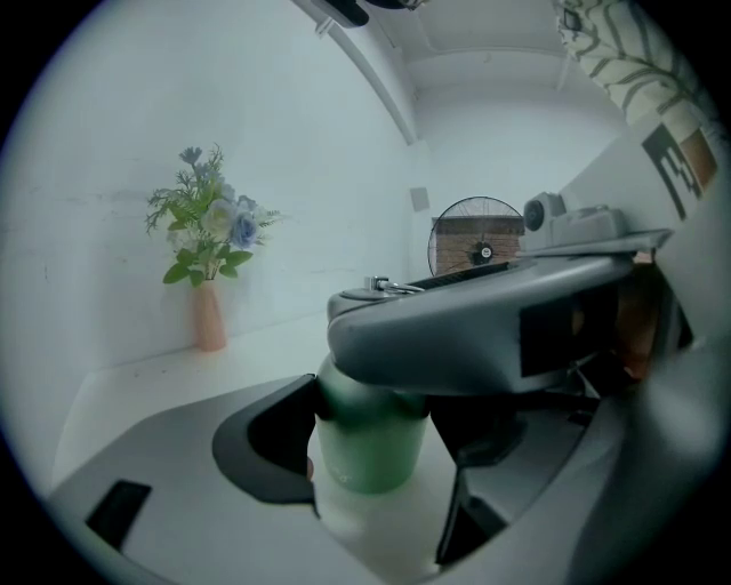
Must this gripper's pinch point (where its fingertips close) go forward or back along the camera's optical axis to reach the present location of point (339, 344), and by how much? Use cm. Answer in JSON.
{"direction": "back", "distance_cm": 5.7}

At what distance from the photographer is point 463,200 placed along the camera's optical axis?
4.207ft

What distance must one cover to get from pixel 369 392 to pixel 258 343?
31.6 cm

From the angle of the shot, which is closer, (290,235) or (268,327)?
(268,327)

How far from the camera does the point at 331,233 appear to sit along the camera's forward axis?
1.897ft

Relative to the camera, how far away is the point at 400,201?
1161 millimetres

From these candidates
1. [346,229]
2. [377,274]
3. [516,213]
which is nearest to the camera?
[346,229]

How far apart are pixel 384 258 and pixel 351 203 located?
0.397 metres

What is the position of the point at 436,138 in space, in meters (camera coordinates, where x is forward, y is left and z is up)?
(1.272, -0.667, 1.478)

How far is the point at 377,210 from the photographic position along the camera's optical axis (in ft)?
2.828

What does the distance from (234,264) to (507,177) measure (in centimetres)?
189.5

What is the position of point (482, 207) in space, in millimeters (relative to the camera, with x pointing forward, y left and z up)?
(1242, -991, 731)

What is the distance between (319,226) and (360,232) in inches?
9.84

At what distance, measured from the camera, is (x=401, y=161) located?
1141 millimetres

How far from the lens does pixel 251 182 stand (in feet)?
1.029

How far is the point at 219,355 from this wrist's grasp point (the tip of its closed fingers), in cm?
29.7

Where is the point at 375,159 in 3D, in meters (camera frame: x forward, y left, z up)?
(0.798, -0.041, 0.716)

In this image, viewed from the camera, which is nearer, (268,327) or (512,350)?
(512,350)

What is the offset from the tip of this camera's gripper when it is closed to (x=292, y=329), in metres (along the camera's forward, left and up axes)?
(0.285, 0.189, -0.038)

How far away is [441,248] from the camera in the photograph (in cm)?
155.1

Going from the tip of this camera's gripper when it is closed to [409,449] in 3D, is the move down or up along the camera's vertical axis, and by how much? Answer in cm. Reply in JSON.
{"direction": "down", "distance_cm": 5.2}

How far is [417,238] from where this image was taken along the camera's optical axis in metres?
1.516

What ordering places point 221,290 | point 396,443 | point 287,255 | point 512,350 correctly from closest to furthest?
point 512,350 → point 396,443 → point 221,290 → point 287,255

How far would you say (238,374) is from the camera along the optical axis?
20.3cm

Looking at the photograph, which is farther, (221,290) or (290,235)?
(290,235)

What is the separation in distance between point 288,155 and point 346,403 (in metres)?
0.568

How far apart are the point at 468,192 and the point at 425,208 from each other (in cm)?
41.3
